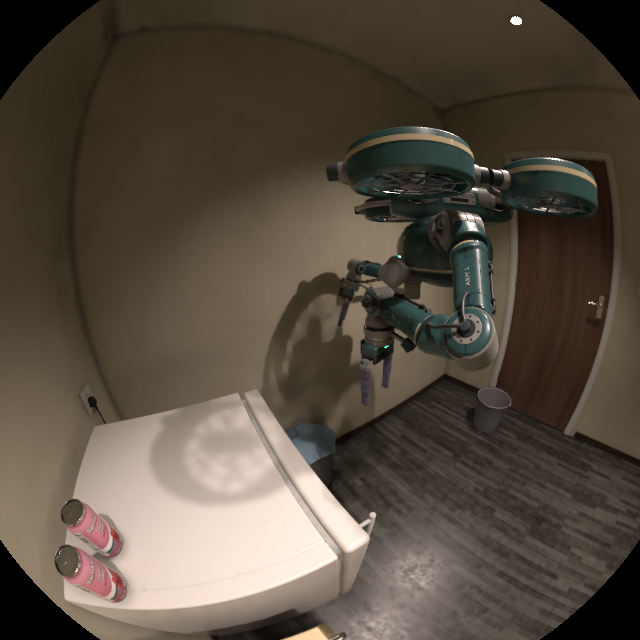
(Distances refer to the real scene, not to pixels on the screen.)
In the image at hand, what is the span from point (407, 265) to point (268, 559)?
2.289 feet

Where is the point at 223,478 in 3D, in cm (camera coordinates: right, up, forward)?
(-19.1, -31.4, 36.2)

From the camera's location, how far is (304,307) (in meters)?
1.085

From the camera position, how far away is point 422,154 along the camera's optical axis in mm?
240

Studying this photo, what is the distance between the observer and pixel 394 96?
103.9cm

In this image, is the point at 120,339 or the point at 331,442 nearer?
the point at 120,339

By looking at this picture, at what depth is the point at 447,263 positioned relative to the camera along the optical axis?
48.2cm

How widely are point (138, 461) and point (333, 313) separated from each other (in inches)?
40.30

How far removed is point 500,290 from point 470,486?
1408 millimetres

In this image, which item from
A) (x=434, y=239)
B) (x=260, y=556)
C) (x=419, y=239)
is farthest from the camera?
(x=419, y=239)

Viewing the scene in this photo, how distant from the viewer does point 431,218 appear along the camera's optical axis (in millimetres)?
507

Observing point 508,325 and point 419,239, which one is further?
point 508,325

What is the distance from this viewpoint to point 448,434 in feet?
4.489

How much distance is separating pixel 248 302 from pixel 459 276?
31.65 inches

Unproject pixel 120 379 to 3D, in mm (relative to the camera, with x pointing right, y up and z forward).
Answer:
(-829, -247, 701)

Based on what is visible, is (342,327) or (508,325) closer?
(342,327)

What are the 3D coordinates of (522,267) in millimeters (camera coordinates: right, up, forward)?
(1483, 384, 1230)

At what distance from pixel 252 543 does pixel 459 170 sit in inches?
25.21

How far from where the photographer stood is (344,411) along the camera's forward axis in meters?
1.401

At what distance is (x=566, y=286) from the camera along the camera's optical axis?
3.092 feet

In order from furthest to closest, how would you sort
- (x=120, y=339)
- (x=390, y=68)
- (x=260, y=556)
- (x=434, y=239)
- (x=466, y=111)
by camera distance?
(x=466, y=111) > (x=390, y=68) > (x=120, y=339) > (x=434, y=239) > (x=260, y=556)

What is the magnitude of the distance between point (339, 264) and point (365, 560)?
1.455 m

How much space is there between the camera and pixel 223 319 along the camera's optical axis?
0.901 meters
